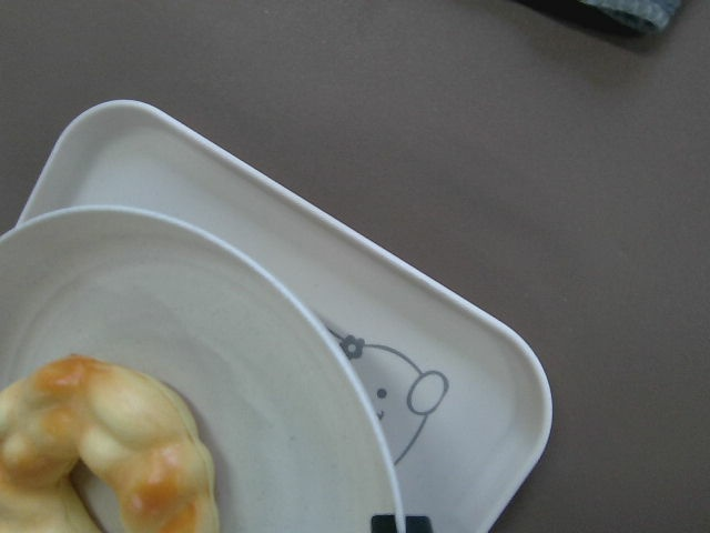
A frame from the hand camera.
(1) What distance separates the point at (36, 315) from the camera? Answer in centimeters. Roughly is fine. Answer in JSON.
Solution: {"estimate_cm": 20}
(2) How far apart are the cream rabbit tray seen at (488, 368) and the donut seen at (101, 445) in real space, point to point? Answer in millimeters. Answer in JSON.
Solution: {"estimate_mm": 136}
